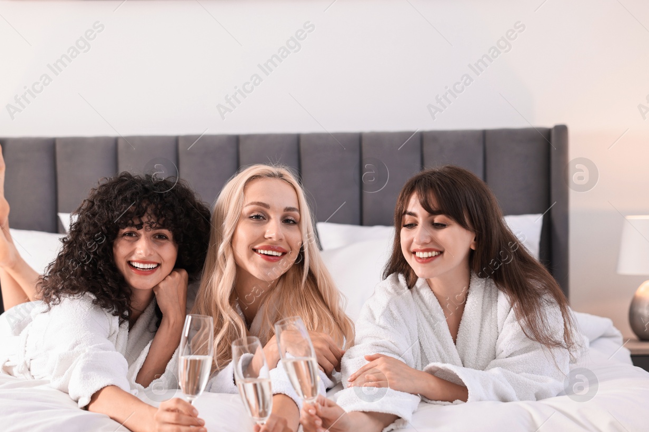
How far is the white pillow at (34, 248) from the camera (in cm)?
257.6
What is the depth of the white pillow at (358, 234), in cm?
259.4
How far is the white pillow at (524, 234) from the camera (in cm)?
258.8
